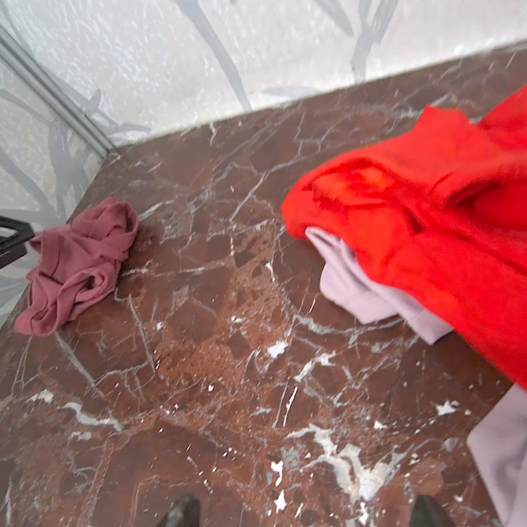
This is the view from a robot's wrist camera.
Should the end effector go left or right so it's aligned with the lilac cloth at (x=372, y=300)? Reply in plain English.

With the gripper as reference, the lilac cloth at (x=372, y=300) sits to the right.

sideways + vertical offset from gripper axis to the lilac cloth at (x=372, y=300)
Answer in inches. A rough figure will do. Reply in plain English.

To center the lilac cloth at (x=372, y=300) on the tool axis, the gripper moves 3 inches to the right and 2 inches down.

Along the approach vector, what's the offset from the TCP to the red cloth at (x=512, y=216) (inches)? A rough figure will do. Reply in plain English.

Only counting the approach direction, the red cloth at (x=512, y=216) is forward of the fingertip plane by 6 inches.

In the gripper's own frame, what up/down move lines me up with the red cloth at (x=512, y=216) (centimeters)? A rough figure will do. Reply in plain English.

For the arm to point straight at the red cloth at (x=512, y=216), its up/down shift in the tool frame is 3 centimeters up.

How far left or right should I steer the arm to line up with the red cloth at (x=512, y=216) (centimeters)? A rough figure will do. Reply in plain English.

For the fingers to line up with the red cloth at (x=512, y=216), the hand should shift 13 centimeters to the right.

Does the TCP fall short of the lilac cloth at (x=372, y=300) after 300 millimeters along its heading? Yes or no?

no

